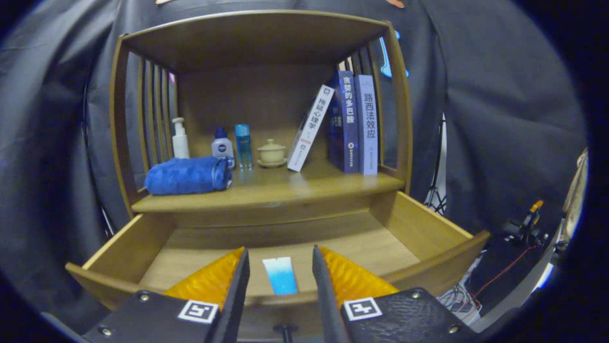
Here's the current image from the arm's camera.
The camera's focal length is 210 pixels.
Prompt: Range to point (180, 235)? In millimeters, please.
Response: It's 411 mm away.

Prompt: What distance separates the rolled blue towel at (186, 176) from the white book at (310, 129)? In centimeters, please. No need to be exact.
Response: roughly 31 cm

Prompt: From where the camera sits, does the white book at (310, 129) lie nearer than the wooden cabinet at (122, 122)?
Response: no

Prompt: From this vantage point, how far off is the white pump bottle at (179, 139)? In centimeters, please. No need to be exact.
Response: Roughly 50 cm.

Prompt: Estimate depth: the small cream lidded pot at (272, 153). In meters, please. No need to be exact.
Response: It's roughly 0.57 m from the lens.

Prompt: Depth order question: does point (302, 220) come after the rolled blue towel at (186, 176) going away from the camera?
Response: yes

